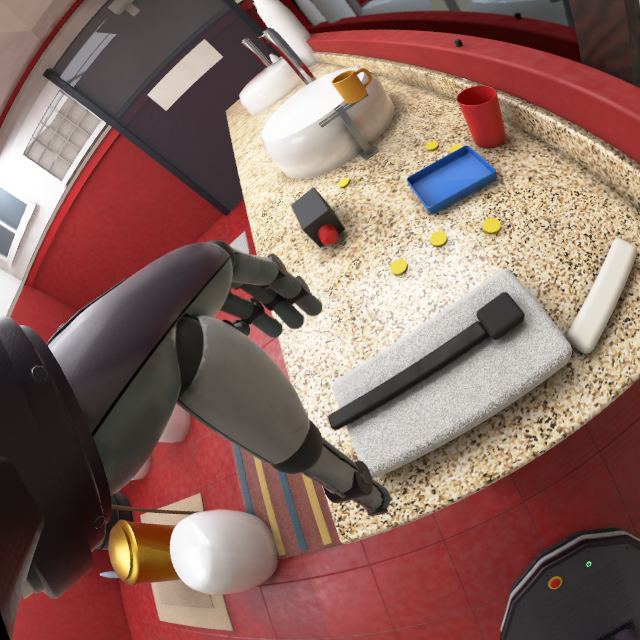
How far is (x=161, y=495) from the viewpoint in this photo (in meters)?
2.087

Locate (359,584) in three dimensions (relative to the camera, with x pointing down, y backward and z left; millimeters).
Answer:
(1209, -1091, -181)

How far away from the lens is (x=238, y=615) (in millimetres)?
1285

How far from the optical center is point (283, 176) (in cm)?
107.5

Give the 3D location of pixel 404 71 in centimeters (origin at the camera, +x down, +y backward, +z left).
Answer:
(-88.3, -85.9, -30.0)

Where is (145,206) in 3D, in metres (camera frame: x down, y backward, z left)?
(-1.244, -2.967, 1.912)

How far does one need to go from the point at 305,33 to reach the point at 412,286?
2.032 m

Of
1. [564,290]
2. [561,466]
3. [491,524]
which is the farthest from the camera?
[491,524]

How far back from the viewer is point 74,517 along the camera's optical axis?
33mm

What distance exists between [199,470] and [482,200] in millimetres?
2244

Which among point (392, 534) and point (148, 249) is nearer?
point (392, 534)

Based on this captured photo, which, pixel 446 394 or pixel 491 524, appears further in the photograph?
pixel 491 524

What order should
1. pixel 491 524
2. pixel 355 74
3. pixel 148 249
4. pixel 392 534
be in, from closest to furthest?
pixel 355 74
pixel 491 524
pixel 392 534
pixel 148 249

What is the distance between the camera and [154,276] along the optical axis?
0.271 feet

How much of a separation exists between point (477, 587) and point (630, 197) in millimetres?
1377

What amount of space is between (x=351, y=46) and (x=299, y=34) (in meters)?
0.763

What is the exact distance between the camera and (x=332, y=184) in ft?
2.877

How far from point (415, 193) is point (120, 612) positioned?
13.166 feet

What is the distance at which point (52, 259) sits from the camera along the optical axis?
2.902 metres

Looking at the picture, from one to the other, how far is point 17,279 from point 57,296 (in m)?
0.665

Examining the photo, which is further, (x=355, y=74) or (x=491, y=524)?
(x=491, y=524)

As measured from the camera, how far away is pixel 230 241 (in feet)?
9.804

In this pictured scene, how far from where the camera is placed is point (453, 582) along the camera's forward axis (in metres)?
0.896
